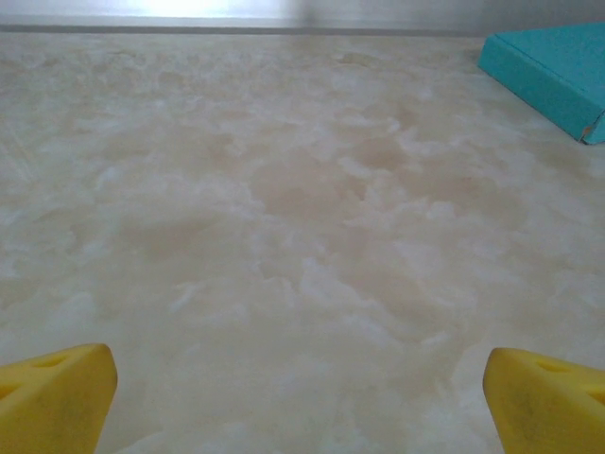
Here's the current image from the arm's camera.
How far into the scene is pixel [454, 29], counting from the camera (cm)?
41.9 cm
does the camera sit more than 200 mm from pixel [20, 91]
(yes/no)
yes
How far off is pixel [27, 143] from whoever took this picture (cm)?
24.8 cm
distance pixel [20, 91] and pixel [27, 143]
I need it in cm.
7.7 cm
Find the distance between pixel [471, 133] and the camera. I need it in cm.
27.9 cm
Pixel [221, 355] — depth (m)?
0.159 m
